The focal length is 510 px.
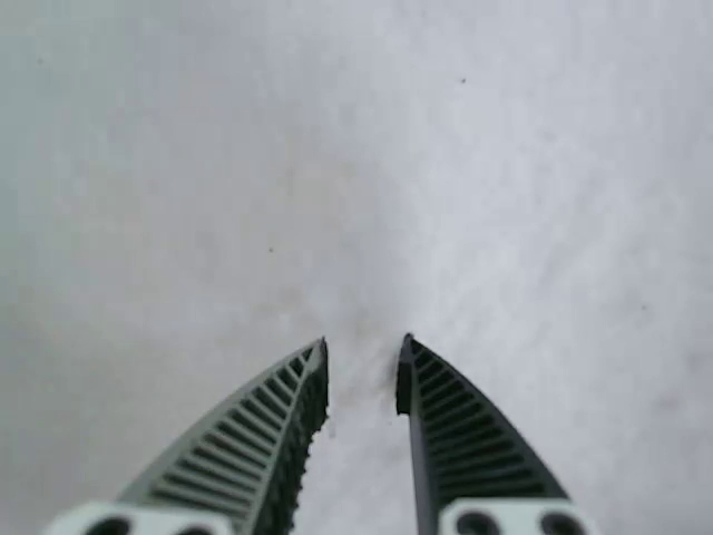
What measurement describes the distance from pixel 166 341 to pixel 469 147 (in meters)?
0.089

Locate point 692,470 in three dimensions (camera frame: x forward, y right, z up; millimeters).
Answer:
(135, 93, -56)

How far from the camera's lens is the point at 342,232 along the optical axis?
12.4cm

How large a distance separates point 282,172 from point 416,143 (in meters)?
0.032

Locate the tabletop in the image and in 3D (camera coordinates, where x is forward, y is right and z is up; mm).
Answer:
(446,167), at (120, 24, 22)

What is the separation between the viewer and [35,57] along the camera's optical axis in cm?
11.5

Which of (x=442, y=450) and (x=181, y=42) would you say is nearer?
(x=442, y=450)

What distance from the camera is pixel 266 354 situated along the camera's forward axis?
0.130 m

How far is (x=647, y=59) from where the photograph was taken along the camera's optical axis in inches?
4.57

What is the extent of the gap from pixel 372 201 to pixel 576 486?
0.309ft

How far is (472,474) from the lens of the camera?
0.084 m

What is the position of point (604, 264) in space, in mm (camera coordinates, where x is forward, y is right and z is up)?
(124, 63, -1)

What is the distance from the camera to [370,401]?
133mm

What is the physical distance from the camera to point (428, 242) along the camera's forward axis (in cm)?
12.4

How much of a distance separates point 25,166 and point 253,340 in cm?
6.8

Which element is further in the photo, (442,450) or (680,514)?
(680,514)

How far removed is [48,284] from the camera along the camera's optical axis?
0.127 m

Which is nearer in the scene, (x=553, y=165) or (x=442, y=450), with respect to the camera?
(x=442, y=450)
